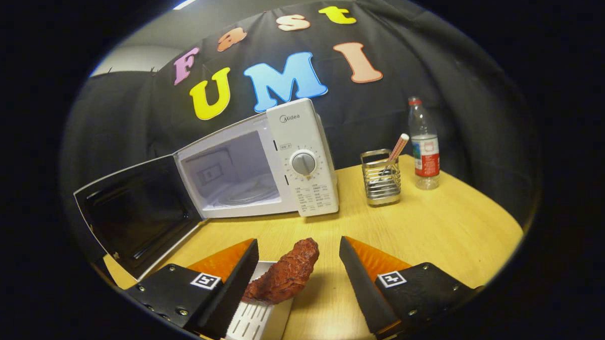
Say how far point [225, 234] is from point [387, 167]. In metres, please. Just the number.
0.362
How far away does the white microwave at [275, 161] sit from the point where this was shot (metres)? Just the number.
0.286
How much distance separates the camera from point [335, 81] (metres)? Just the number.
0.611
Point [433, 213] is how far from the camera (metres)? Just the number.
0.198
